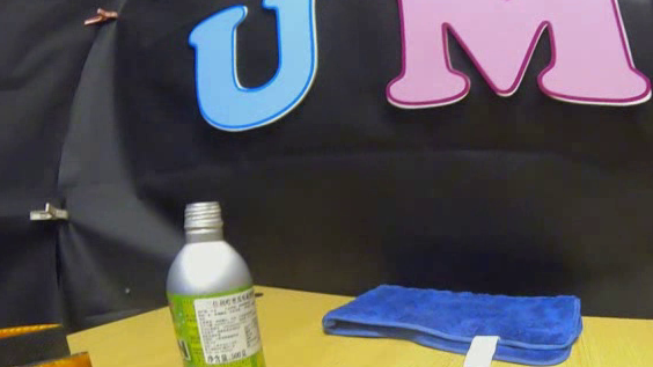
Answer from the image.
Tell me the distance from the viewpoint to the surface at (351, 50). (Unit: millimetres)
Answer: 578 millimetres or so.
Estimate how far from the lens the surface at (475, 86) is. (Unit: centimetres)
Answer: Maybe 48.5 centimetres.
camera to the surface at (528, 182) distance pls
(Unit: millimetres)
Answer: The surface at (528, 182) sits about 458 millimetres away.
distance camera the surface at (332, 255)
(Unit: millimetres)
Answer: 642 millimetres from the camera.
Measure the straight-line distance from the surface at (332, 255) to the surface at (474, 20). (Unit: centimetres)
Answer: Somewhere around 49.6 centimetres.
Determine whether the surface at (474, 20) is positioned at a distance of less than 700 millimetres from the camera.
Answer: yes
